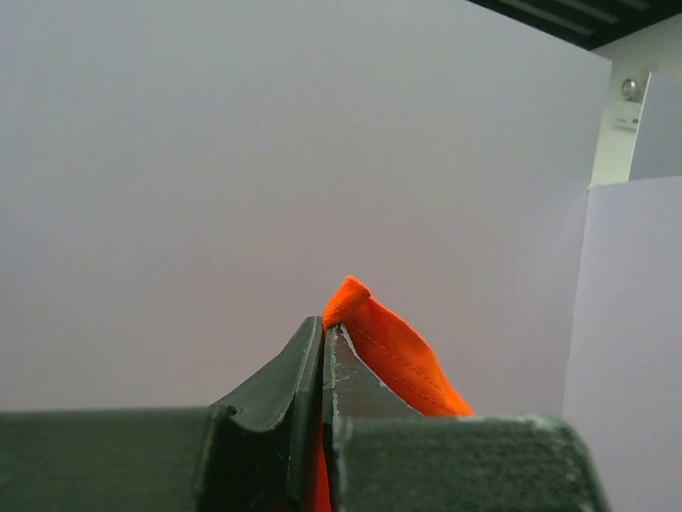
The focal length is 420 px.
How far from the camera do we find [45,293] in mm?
555

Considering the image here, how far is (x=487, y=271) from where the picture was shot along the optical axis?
0.83 meters

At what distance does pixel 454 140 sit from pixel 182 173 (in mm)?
482

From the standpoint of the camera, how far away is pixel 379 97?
0.71 metres

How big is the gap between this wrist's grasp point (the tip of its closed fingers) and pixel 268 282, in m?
0.53

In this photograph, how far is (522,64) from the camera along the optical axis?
818mm

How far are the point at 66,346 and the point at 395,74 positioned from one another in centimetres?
66.1

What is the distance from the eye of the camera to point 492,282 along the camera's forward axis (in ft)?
2.76

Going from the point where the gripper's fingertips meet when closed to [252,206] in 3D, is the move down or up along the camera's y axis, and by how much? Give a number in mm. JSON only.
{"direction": "up", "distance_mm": 106}

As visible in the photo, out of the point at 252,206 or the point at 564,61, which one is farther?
the point at 564,61

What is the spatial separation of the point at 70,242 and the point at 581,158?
3.177ft

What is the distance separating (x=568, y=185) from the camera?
888 millimetres

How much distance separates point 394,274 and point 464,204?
0.20 meters

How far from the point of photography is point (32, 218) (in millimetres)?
542

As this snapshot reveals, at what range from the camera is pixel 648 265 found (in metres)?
0.81

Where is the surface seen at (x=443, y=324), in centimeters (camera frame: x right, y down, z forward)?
(18.6, 12.6, 80.4)

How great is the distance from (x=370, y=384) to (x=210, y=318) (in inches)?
23.10

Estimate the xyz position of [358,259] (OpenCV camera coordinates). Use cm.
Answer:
(1.8, 0.0, 72.1)

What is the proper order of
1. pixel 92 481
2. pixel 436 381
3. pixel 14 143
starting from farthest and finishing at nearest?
pixel 14 143 > pixel 436 381 > pixel 92 481

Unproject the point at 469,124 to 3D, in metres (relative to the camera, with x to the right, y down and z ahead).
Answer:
(0.230, -0.256, 0.783)

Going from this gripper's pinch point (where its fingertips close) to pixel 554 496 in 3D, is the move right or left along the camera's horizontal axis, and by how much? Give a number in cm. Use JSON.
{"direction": "right", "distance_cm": 2.3}

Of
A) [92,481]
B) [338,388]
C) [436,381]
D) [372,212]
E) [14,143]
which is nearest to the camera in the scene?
[92,481]

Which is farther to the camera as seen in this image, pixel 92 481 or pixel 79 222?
pixel 79 222

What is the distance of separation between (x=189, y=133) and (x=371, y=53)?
330mm

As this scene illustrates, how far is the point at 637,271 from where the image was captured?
0.82 m

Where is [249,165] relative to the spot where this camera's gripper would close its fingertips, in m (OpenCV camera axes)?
(-0.143, -0.168, 0.490)

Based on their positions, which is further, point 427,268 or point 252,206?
point 427,268
